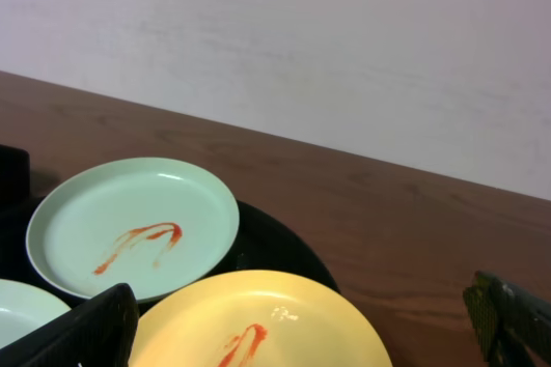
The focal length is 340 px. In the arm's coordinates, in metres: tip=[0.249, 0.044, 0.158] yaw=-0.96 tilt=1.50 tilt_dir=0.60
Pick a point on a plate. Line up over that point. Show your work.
Plate: pixel (133, 225)
Where the gripper would land: below the picture
Offset right in the picture ≈ -0.148 m
Offset up in the picture ≈ 0.227 m
Picture right, in the arm's axes = (cos(yaw), sin(yaw)) = (cos(-0.96), sin(-0.96)) = (0.574, -0.819)
Picture up, in the arm's axes = (-sin(yaw), cos(yaw)) = (0.819, 0.574)
Move = offset right × picture right + offset up × picture up = -0.148 × (0.574, -0.819) + 0.227 × (0.819, 0.574) = (0.101, 0.252) m
Goal = tip + move = (0.249, 0.044) + (0.101, 0.252) = (0.350, 0.296) m
Distance to move = √(0.101² + 0.252²) = 0.271 m
Already lined up (within 0.02 m)? 0.271 ≥ 0.02, so no
